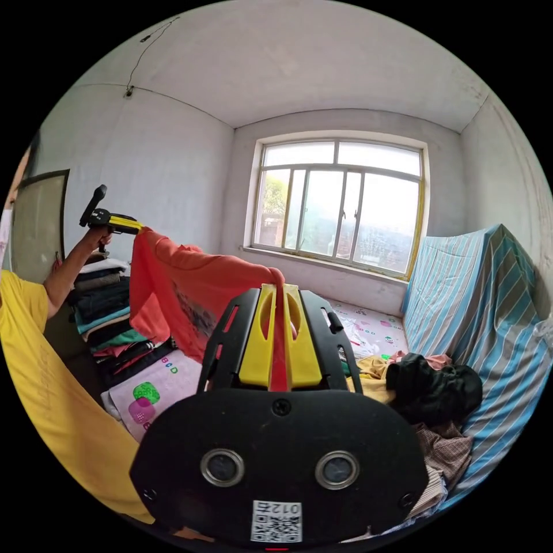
Q1. Depth of point 375,252 from the viewer?
1) 16.2ft
2) 3.4ft
3) 1.5ft
4) 7.4ft
A1. 4)

Q2. Give me the depth of point 409,291.
1) 6.0ft
2) 9.8ft
A2. 1)

Q3. Give me the depth of point 315,258.
1) 8.8ft
2) 3.1ft
3) 5.2ft
A3. 1)

Q4. Tell me the distance from the camera to point 351,197.
1) 4.3ft
2) 7.2ft
3) 12.1ft
A4. 2)

Q5. Which is farther from the spot the photo was taken from, point 223,212 or point 366,304?
1) point 366,304
2) point 223,212
A5. 2)

Q6. Check: point 348,189 nearer than 5ft to camera?
1) Yes
2) No
A6. 2)

